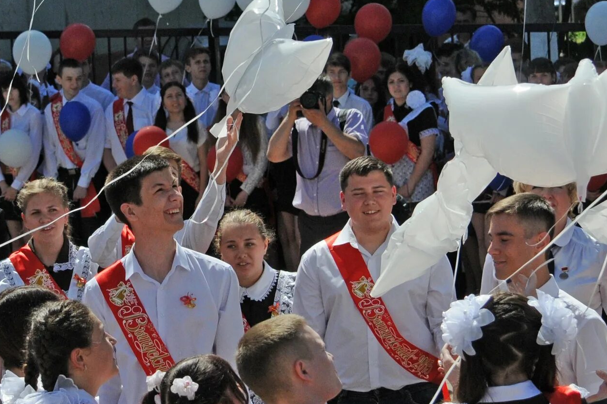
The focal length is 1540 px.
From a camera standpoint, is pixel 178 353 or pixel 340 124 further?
pixel 340 124

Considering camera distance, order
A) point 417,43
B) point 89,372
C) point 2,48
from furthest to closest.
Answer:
point 2,48 → point 417,43 → point 89,372

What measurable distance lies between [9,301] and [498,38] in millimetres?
7326

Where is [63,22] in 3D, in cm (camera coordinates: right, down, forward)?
(-346, -258, 2196)

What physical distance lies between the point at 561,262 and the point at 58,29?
16.2m

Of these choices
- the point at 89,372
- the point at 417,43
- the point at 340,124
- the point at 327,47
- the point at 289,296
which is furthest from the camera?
the point at 417,43

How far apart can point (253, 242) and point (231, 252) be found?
0.09m

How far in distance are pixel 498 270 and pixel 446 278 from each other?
17cm

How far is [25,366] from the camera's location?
378 cm

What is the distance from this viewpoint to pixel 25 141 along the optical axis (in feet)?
33.2

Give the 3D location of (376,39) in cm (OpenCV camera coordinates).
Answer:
(51, -115, 1102)

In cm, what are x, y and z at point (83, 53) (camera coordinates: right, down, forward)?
(-162, -109, 1122)

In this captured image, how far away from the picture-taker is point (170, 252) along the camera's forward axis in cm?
507

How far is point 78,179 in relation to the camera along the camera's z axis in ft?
34.9

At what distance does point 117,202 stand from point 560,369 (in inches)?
59.7

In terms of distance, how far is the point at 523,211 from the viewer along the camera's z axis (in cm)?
509

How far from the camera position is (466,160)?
14.1 ft

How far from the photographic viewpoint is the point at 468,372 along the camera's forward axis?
373cm

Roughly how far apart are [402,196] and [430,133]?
45cm

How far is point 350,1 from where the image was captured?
726 inches

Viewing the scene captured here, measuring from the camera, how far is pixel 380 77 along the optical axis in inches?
417

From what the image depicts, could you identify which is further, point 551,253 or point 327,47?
point 551,253

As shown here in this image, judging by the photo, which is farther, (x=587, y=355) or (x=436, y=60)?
(x=436, y=60)
